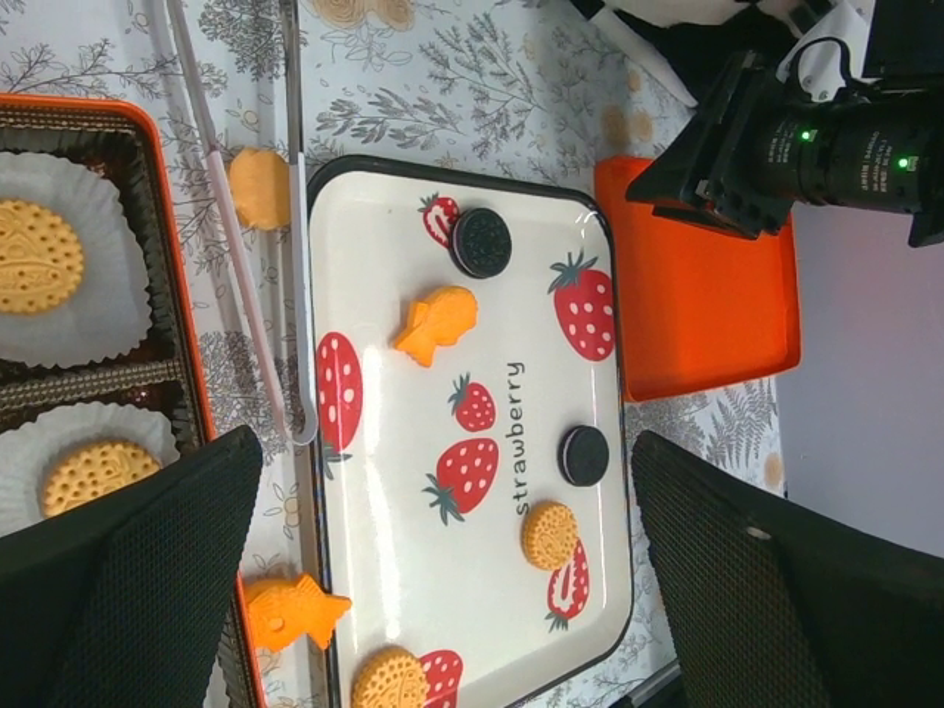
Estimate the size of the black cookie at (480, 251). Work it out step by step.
Real size ~ 4.6 cm
Opposite edges: (480, 208), (480, 278)
Size in the image = 278 - 208 = 70 px
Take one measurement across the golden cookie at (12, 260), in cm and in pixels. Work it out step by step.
Real size ~ 4.7 cm
Opposite edges: (12, 199), (12, 313)
Size in the image = 313 - 199 = 114 px
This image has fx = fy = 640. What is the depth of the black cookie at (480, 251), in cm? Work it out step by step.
Depth = focal length * real size / size in the image = 640 * 4.6 / 70 = 42.1 cm
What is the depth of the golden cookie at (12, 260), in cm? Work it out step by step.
Depth = focal length * real size / size in the image = 640 * 4.7 / 114 = 26.4 cm
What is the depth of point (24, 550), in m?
0.078
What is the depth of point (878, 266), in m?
0.671
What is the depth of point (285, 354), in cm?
34.7
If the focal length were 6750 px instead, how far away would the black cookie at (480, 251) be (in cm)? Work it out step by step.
Depth = focal length * real size / size in the image = 6750 * 4.6 / 70 = 443.6 cm
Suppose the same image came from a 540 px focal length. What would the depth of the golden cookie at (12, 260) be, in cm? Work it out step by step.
Depth = focal length * real size / size in the image = 540 * 4.7 / 114 = 22.3 cm
